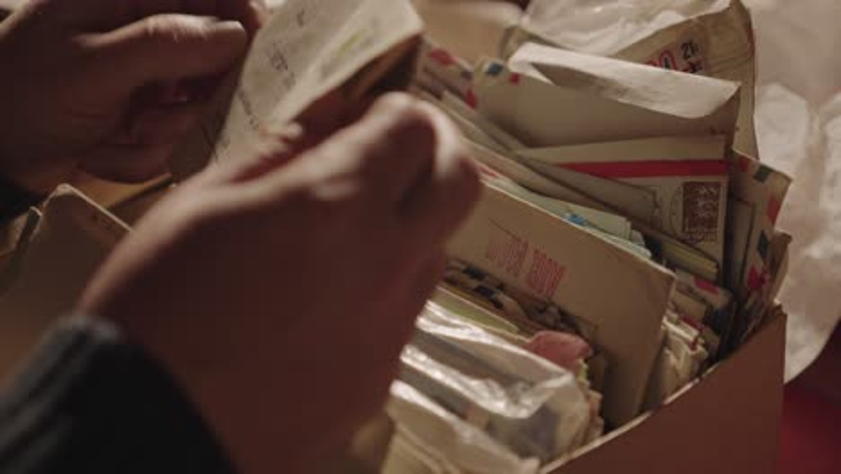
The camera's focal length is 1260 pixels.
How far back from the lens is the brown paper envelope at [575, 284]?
63.4 cm.
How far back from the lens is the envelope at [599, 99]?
67.6 cm.
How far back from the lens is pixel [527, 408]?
58.4 cm.
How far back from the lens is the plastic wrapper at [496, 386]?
60.2 cm.
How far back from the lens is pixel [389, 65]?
55.6 cm.
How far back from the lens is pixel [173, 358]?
45.0 cm.
